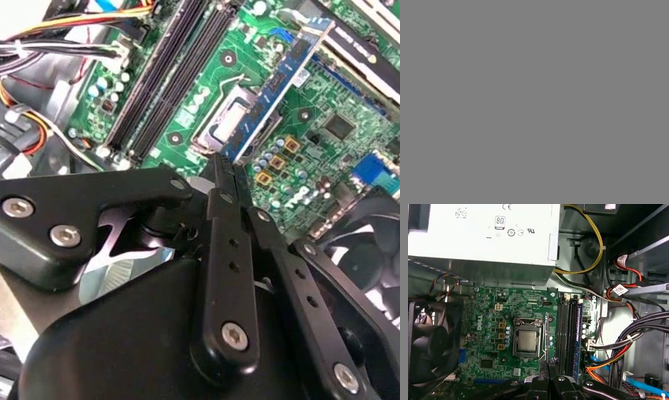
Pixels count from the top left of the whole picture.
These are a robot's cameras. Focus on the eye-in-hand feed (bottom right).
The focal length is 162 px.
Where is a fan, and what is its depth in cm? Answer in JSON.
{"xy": [428, 343], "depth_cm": 16.5}
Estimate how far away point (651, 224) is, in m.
0.18
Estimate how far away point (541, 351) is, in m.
0.28
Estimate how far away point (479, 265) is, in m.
0.16
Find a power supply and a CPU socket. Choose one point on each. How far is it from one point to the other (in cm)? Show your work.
Power supply: pixel (482, 232), depth ≈ 13.9 cm
CPU socket: pixel (527, 340), depth ≈ 27.5 cm
Offset in the image plane ≈ 12.6 cm
Depth offset = 27.5 − 13.9 = 13.6 cm
Distance = √(offset in the image plane² + depth offset²) = √(12.6² + 13.6²) = 18.5 cm
